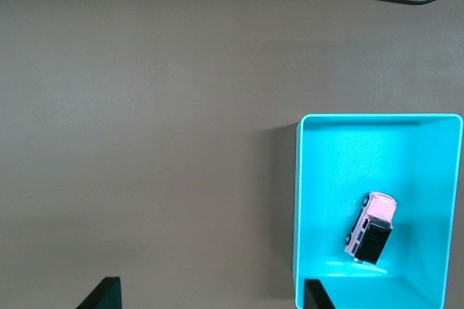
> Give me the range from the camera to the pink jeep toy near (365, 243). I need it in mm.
around 534 mm
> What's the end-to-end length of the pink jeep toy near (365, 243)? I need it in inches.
around 5.1 in
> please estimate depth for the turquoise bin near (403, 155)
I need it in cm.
around 55.6 cm
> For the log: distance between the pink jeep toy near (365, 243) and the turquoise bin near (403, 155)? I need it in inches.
around 6.8 in
